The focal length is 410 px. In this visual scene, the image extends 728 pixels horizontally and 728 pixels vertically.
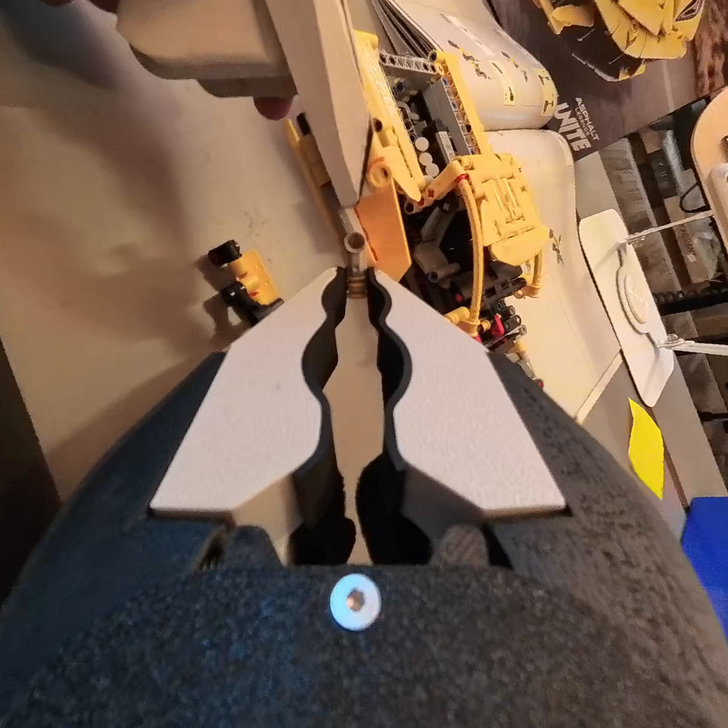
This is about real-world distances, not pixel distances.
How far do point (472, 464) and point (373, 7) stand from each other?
0.352 m

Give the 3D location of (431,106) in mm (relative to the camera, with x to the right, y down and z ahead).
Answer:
(45, -168, 253)

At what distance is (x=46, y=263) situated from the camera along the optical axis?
140 mm

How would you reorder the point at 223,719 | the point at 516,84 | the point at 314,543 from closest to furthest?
1. the point at 223,719
2. the point at 314,543
3. the point at 516,84

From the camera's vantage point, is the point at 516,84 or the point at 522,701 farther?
the point at 516,84

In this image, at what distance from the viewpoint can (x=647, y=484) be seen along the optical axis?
1.413 feet

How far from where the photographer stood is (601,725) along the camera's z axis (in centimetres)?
4.5

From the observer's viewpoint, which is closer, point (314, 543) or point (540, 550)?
point (540, 550)

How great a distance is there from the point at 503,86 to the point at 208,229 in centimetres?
28.2

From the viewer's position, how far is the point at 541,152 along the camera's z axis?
0.353m

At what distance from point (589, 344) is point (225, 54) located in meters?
0.406

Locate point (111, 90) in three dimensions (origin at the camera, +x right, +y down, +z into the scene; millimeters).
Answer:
(-105, -113, 159)

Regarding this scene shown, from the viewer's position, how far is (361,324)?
228 millimetres

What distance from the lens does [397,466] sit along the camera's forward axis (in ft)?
0.239

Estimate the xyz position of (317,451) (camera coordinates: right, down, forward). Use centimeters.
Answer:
(-0.8, 1.5, 7.4)

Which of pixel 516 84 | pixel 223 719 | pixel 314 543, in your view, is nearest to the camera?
pixel 223 719

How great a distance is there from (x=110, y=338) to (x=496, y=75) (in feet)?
1.101

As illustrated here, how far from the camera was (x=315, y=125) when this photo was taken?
10.7cm

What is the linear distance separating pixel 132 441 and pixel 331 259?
6.43 inches

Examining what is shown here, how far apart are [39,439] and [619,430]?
45.2 cm

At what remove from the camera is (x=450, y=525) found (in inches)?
2.76

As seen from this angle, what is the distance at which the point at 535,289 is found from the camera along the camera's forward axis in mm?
262
